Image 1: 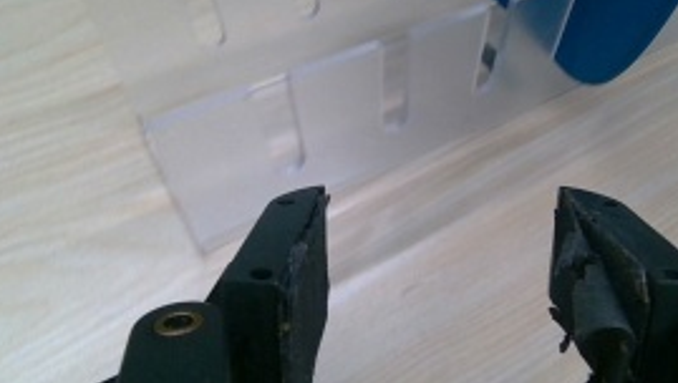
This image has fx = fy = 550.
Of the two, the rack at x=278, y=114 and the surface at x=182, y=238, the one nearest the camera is the rack at x=278, y=114.
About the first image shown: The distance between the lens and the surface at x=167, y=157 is 14.8 cm.
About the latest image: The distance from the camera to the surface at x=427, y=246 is 19.6 cm.
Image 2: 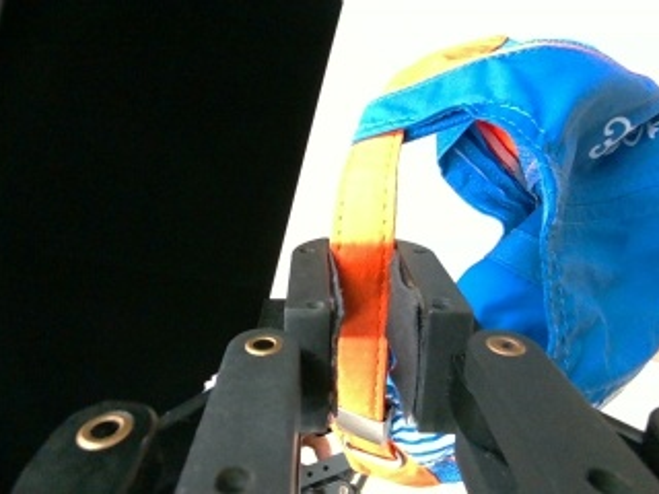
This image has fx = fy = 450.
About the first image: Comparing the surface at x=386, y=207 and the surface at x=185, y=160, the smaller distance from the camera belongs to the surface at x=185, y=160.
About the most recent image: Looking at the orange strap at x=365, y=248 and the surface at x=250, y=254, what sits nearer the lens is the orange strap at x=365, y=248.
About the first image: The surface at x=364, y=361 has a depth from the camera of 17.3 cm.
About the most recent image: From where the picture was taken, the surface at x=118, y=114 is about 102.3 cm away.
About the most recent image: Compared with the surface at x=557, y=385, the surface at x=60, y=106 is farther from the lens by 89.7 cm.
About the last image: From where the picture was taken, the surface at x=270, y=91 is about 122.2 cm away.
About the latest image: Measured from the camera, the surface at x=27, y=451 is 102.0 cm away.
